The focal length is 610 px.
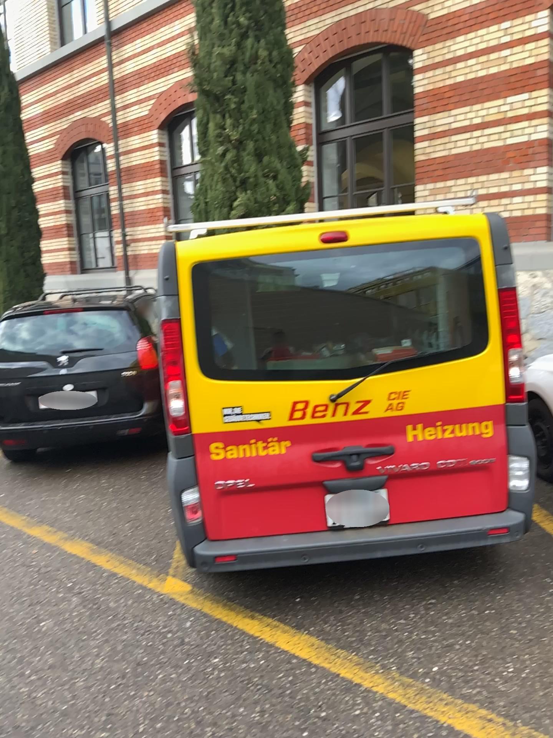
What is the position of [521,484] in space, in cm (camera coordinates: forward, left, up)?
(307, -123, -62)

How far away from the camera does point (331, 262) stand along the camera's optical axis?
2879mm

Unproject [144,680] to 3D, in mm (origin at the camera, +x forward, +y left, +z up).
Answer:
(2564, 549, -1334)

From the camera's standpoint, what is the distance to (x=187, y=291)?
9.50 ft

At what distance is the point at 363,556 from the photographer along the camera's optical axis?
10.4ft

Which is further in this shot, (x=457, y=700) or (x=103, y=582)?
(x=103, y=582)

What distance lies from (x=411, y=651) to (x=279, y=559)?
2.45 ft

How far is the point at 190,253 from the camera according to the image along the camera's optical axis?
2859mm

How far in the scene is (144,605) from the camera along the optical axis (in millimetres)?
3168

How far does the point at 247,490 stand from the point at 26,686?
1245 millimetres

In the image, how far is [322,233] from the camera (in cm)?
288

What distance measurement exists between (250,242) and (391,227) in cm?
66

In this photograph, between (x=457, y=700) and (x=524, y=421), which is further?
(x=524, y=421)

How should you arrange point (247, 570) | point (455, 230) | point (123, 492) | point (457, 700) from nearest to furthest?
point (457, 700) < point (455, 230) < point (247, 570) < point (123, 492)

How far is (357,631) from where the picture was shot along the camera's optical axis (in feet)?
9.25

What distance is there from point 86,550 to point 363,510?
1.94 meters

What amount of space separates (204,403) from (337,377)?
638 millimetres

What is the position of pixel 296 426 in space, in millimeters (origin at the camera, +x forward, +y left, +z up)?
(2910, -101, -312)

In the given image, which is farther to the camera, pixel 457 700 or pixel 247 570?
pixel 247 570

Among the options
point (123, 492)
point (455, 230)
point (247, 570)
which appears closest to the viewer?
point (455, 230)

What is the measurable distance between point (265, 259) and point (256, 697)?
1.88 meters

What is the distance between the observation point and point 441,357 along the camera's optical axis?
288cm

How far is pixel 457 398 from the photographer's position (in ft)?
9.61
